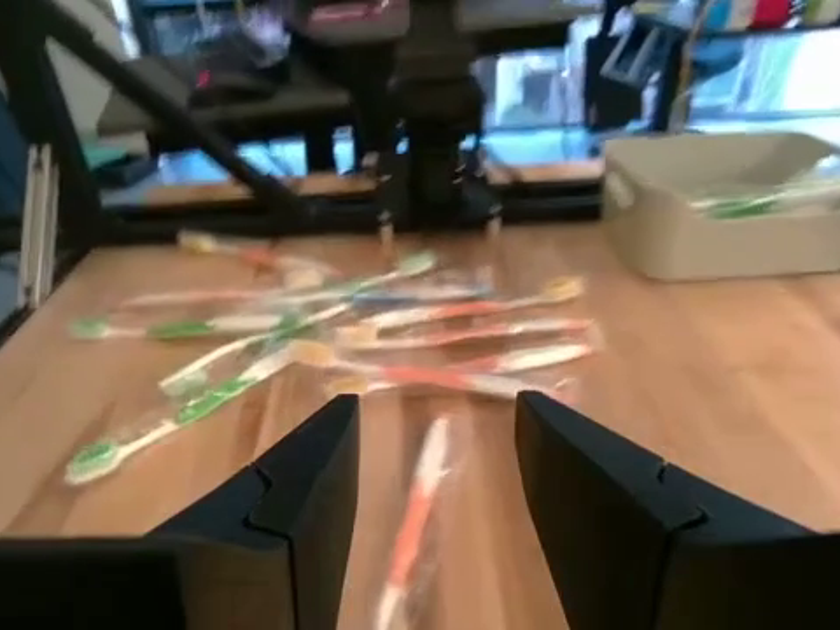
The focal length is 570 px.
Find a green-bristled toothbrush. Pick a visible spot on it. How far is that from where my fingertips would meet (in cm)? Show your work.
Where the fingertips would meet: pixel (448, 411), depth ≈ 10.9 cm
Green-bristled toothbrush: pixel (107, 454), depth ≈ 33.4 cm
Forward = object depth − fingertip depth = 33.4 − 10.9 = 22.5 cm
Right of the fingertips ≈ -18.0 cm
Down from the fingertips ≈ 6.5 cm
Total distance = √(forward² + right² + down²) = √(22.5² + (-18.0)² + 6.5²) = 29.5 cm
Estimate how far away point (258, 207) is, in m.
0.60
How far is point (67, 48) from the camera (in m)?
0.48
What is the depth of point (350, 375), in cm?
39.2
